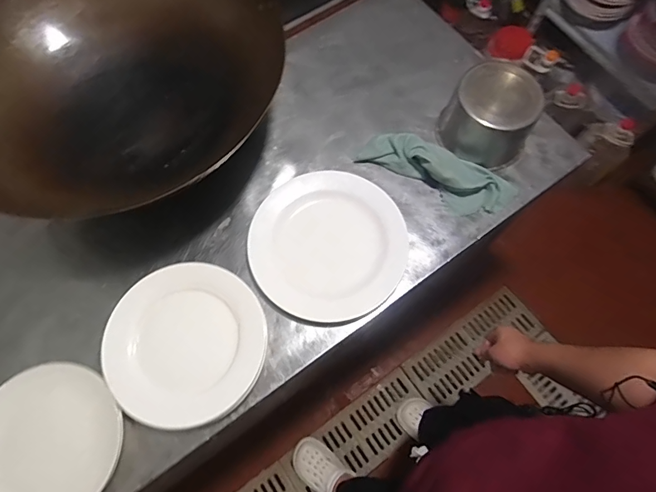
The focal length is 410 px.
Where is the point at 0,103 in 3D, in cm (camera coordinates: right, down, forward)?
(-57.9, -25.2, 73.2)

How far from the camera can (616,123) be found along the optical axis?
1499 mm

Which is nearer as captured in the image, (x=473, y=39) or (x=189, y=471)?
(x=189, y=471)

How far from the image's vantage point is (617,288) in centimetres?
175.6

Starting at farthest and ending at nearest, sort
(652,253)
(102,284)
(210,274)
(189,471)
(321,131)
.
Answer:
(652,253) → (189,471) → (321,131) → (102,284) → (210,274)

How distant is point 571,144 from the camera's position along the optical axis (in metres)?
0.827

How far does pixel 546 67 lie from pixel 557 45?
0.443 feet

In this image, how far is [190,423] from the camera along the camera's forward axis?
0.621m

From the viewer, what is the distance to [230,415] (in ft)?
2.127

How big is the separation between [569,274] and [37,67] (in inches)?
76.30

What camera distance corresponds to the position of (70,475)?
0.590 m

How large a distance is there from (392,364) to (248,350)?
0.937 m

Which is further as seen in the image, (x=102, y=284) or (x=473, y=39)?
(x=473, y=39)

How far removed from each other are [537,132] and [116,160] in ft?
2.753

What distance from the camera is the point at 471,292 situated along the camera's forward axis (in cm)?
173.5

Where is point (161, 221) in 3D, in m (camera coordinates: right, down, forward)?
(-0.322, -0.048, 0.798)

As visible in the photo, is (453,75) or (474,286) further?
(474,286)

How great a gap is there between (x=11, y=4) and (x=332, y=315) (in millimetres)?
831

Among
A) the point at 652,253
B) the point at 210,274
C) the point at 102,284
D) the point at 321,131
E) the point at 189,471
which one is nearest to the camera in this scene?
the point at 210,274

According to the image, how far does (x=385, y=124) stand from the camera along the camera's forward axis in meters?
0.854

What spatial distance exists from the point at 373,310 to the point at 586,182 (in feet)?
4.574

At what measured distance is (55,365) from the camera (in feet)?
2.087

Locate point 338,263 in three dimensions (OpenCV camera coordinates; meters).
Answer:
(0.019, 0.031, 0.723)
